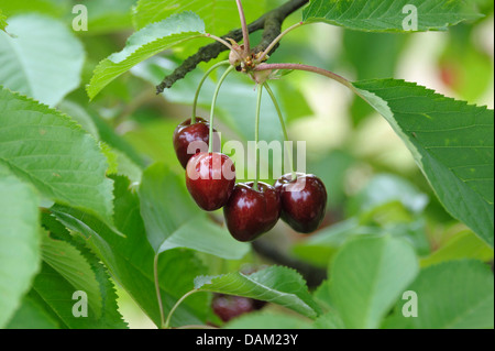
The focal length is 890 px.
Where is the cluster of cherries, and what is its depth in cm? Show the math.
Position in the image: (245, 196)
Endpoints: (175, 151), (318, 226)
Apparent span = √((318 − 175)² + (226 − 151)²) = 161 px
Actual span ≈ 6.3 cm
Distance from the camera = focal length × actual span / apparent span = 890 × 6.3 / 161 = 34.8 cm
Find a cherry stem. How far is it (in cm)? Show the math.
Position in the image: (257, 136)
Endpoints: (256, 190), (259, 85)
Apparent span = √((259 − 256)² + (190 − 85)²) = 105 px
Actual span ≈ 4.1 cm
Distance from the camera = focal length × actual span / apparent span = 890 × 4.1 / 105 = 34.8 cm
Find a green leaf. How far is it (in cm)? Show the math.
Position in the image: (140, 259)
Endpoints: (55, 206), (204, 320)
Apparent span = √((204 − 55)² + (320 − 206)²) = 188 px
Actual span ≈ 7.8 cm
Distance from the camera = focal length × actual span / apparent span = 890 × 7.8 / 188 = 36.9 cm
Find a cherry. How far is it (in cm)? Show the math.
Position in the image: (252, 210)
Endpoints: (232, 236), (272, 186)
Apparent span = √((272 − 232)² + (236 − 186)²) = 64 px
Actual span ≈ 2.4 cm
Distance from the camera = focal length × actual span / apparent span = 890 × 2.4 / 64 = 33.4 cm
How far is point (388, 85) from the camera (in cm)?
33.3
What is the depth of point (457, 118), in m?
0.335
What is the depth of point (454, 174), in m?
0.332
